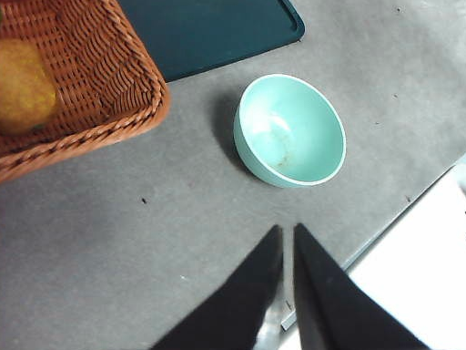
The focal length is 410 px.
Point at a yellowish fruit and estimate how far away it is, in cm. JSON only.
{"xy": [20, 87], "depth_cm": 29.0}
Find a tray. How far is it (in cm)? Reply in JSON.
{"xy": [196, 5], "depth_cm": 48.1}
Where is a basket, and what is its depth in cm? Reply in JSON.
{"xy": [100, 64], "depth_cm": 35.8}
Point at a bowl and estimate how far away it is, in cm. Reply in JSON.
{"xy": [289, 130], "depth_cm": 47.2}
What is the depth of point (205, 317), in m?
0.076
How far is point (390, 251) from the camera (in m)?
0.471
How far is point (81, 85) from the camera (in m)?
0.362
